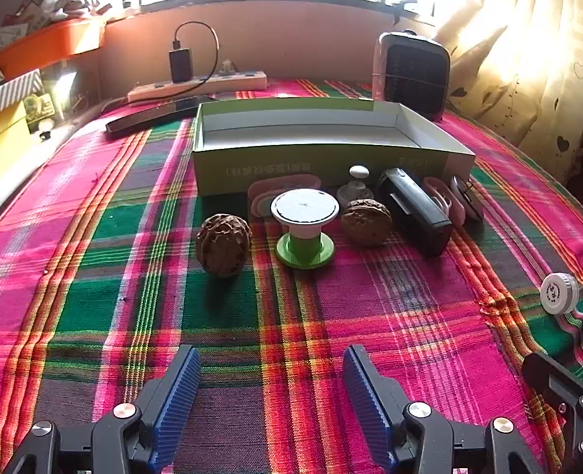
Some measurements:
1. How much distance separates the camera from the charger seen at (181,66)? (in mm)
Somewhere near 458 mm.
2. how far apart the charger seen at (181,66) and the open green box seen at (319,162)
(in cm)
Just about 41.9 cm.
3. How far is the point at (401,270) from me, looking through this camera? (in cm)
Estimated at 16.5 cm.
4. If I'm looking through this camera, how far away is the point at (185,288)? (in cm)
Roughly 14.7 cm from the viewpoint.
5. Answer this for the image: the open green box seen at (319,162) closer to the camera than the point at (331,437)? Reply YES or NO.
NO.
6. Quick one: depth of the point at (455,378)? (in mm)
I'd say 113 mm.
